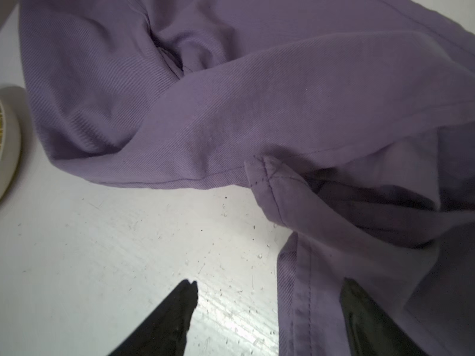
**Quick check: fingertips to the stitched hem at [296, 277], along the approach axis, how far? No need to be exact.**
2 in ahead.

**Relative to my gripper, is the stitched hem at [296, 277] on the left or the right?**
Confirmed: right.

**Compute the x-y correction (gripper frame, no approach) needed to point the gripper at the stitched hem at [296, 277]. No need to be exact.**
It's 1 in right and 2 in down.

